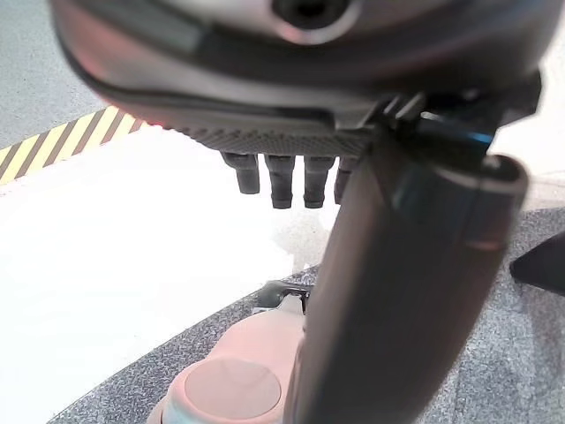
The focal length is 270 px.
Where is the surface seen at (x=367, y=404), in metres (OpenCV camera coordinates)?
(0.023, 0.057, 0.085)

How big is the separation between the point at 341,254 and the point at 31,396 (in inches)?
28.24

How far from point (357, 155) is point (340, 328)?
52mm

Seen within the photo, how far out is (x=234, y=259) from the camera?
53.8 cm

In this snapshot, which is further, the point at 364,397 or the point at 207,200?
the point at 207,200

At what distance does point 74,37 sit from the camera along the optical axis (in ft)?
0.20

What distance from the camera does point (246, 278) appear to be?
531mm

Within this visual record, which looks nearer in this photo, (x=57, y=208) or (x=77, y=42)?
(x=77, y=42)

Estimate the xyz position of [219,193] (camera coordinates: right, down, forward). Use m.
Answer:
(-0.162, -0.063, 0.564)

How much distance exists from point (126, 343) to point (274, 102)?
23.63 inches

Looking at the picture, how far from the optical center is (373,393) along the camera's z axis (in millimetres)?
81

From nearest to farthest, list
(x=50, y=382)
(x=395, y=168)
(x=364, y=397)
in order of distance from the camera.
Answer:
(x=395, y=168)
(x=364, y=397)
(x=50, y=382)

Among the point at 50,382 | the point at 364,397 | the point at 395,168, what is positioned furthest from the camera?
the point at 50,382

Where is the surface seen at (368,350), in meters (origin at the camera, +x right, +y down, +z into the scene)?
(0.021, 0.037, 0.077)

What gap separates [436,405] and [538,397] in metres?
0.19

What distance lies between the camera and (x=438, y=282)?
0.205 ft

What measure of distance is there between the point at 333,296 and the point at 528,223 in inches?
25.95

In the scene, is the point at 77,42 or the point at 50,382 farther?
the point at 50,382

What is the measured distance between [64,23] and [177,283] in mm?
530

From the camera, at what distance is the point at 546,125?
1.980ft

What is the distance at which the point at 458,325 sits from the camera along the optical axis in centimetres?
6.7

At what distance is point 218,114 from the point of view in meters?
0.07

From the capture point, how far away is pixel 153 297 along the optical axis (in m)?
0.52
